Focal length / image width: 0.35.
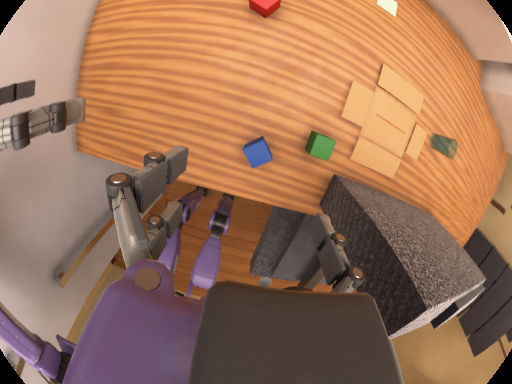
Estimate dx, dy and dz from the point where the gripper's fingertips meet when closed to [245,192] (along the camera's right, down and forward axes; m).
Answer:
(-0.020, -0.012, 0.281)

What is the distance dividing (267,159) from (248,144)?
0.05 meters

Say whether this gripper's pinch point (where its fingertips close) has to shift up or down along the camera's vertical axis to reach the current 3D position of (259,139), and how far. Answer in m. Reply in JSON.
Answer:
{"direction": "up", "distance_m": 0.117}

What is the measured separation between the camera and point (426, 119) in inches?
12.27

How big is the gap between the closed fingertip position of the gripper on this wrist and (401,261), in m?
0.20

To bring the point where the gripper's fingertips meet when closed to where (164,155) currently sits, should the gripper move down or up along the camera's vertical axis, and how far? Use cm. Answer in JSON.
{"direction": "up", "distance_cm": 3.8}

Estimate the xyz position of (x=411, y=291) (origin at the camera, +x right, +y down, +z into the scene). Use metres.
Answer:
(0.176, 0.112, 0.128)

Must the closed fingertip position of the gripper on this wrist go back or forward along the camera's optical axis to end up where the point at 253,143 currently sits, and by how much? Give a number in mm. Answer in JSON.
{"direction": "forward", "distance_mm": 187}

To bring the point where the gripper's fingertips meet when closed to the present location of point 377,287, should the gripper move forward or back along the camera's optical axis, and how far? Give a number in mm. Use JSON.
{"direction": "forward", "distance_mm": 29}

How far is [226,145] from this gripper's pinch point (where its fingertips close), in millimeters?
262

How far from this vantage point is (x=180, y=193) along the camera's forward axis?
1309 millimetres

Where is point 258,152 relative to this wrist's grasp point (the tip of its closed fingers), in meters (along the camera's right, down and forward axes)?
(0.010, -0.089, 0.188)

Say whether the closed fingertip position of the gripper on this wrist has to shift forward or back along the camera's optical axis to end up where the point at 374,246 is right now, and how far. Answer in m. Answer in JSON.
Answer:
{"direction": "forward", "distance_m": 0.065}

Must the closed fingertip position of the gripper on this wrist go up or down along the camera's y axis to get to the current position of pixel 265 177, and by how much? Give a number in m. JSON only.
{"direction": "up", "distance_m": 0.047}

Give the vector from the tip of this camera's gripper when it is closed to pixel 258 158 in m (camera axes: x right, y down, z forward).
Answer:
(0.010, -0.078, 0.194)

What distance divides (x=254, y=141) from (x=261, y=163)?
0.05m

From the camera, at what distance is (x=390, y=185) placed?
41.2 centimetres

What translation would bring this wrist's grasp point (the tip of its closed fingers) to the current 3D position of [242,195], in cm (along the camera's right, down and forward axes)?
(-2.8, -0.5, 28.6)

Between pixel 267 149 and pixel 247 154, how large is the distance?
4.0 cm

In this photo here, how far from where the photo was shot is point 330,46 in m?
0.27
